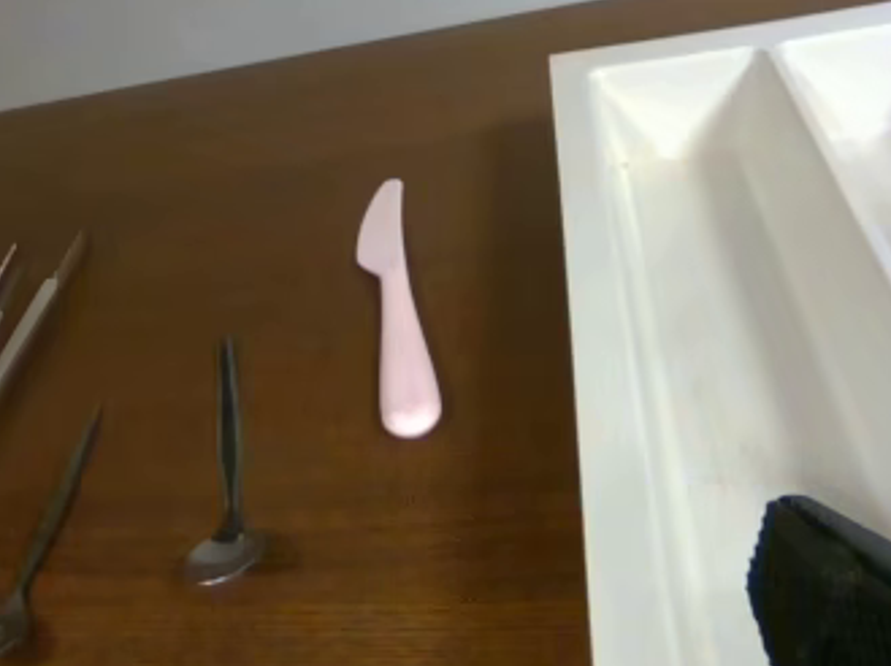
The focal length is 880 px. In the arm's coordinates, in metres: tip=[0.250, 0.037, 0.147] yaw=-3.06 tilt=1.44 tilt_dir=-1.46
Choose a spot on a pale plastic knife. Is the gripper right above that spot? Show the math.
Pale plastic knife: at (410, 402)
Where the gripper would land: below the image
Offset right in the image: about -0.012 m
Offset up in the image: about 0.171 m
Image right, in the arm's axes = (cos(yaw), sin(yaw)) = (cos(-3.06), sin(-3.06)) = (-0.997, -0.082)
Image up, in the arm's axes = (-sin(yaw), cos(yaw)) = (0.082, -0.997)
Move = offset right * image right + offset up * image up = -0.012 * (-0.997, -0.082) + 0.171 * (0.082, -0.997) = (0.026, -0.170) m
Target = tip + move = (0.250, 0.037) + (0.026, -0.170) = (0.276, -0.133) m
Distance to move = sqrt(0.026^2 + (-0.170)^2) = 0.172 m
Lined up (within 0.02 m)? 0.172 >= 0.02, so no
